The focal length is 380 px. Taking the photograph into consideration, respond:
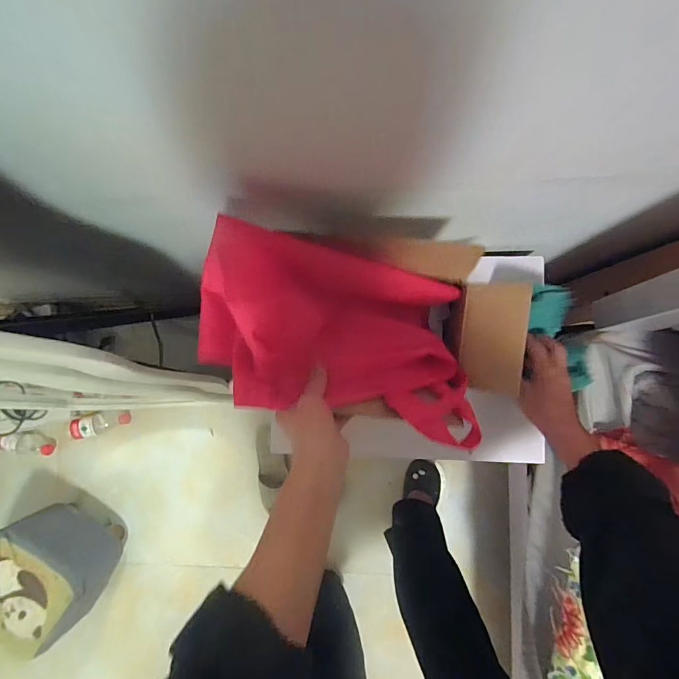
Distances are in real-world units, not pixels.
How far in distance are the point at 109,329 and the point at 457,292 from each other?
3.551 ft

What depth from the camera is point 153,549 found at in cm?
112.3

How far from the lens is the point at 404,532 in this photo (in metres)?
1.00

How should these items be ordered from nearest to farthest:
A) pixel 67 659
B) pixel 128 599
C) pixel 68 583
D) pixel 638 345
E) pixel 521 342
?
pixel 521 342
pixel 638 345
pixel 68 583
pixel 128 599
pixel 67 659

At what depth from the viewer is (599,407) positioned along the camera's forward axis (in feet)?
1.96

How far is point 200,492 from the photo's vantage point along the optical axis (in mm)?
1122

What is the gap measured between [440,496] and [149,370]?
31.92 inches

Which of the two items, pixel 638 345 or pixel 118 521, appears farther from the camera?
pixel 118 521

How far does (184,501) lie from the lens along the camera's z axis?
1.13m

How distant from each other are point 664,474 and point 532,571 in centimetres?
33.2

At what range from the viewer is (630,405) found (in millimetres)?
573

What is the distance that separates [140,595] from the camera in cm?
109.6

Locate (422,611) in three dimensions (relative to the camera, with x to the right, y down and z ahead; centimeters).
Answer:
(20.2, 66.4, 93.1)

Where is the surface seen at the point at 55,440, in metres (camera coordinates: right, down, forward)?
(-0.846, 0.300, 1.136)

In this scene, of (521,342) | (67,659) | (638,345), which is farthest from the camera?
(67,659)

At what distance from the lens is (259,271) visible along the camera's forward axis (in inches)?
15.35

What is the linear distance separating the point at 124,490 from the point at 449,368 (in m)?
1.09

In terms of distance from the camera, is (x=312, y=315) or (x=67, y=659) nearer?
(x=312, y=315)

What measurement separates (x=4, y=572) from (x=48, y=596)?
5.12 inches

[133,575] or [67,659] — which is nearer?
[133,575]

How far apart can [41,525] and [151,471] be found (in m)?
0.27

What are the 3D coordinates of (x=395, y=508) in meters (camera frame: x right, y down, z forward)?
(0.151, 0.453, 1.022)

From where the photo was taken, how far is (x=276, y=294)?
0.41 m
